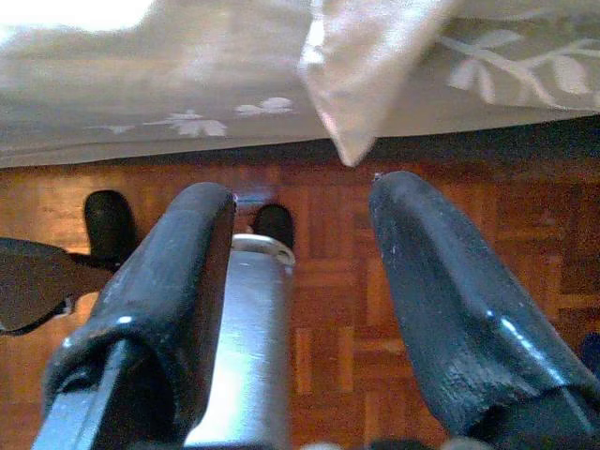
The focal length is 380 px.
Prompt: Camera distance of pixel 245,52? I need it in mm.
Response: 210 mm.

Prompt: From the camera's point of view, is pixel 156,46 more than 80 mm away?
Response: Yes.

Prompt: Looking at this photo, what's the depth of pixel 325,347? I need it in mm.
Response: 705 mm.

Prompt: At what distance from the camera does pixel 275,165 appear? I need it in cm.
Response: 64.2 cm.

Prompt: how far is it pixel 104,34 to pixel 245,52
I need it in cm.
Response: 7.3 cm.

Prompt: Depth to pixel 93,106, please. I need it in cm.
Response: 23.3 cm.

